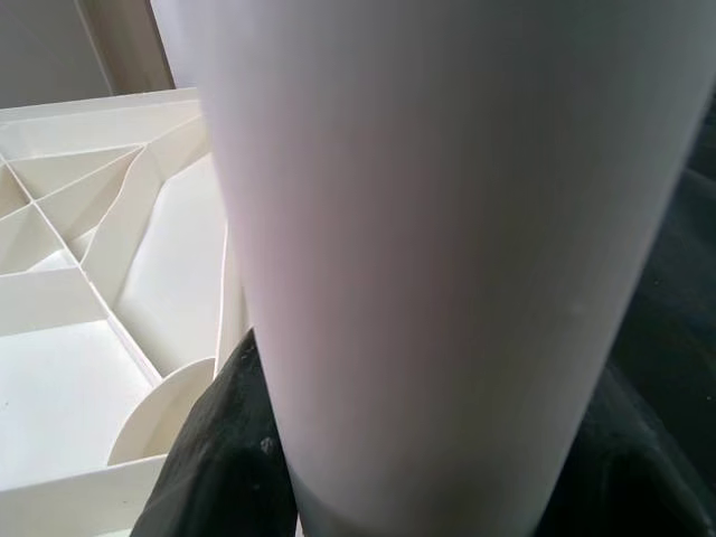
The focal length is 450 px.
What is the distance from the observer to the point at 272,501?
6.1 centimetres

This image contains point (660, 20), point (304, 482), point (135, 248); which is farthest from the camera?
point (135, 248)

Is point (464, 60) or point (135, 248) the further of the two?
point (135, 248)

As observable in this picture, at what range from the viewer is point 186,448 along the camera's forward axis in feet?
0.19

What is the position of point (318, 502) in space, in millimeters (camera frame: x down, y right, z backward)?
(33, -5, -61)

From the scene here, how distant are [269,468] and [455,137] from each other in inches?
1.89

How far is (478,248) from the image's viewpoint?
0.05 meters

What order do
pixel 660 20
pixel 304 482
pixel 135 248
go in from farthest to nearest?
pixel 135 248, pixel 304 482, pixel 660 20

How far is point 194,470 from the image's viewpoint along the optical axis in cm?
5.6

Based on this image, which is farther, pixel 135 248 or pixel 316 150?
pixel 135 248

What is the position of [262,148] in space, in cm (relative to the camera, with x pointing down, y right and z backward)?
(-1.2, -1.0, -4.8)

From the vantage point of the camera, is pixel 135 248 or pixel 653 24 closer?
pixel 653 24

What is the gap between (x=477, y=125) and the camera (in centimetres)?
4.3

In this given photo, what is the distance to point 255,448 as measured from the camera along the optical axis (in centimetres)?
5.9

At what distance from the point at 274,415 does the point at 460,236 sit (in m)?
0.04

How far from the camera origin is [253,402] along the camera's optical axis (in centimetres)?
6.3

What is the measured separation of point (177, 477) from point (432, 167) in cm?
4.8

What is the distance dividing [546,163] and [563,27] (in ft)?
0.04

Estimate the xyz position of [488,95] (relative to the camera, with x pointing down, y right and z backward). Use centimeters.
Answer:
(-1.6, 1.2, -4.2)

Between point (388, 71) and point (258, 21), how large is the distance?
0.01 m

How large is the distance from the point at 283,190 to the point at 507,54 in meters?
0.03

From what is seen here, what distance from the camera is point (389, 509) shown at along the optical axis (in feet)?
0.19

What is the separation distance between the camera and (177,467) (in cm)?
5.7
